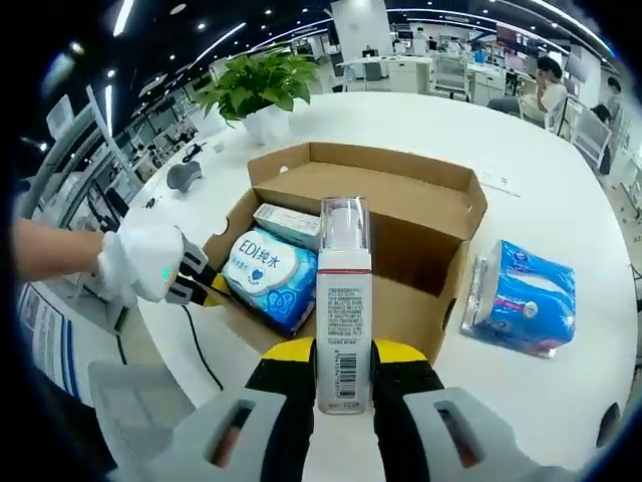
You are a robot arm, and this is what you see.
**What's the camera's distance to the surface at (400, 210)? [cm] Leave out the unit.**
21

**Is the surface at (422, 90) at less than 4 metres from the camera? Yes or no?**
Yes.

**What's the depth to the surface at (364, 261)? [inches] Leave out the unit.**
4

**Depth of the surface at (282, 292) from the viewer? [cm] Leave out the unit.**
22

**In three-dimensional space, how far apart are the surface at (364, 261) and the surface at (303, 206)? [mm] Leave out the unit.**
174

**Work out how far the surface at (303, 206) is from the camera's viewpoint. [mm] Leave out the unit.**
257

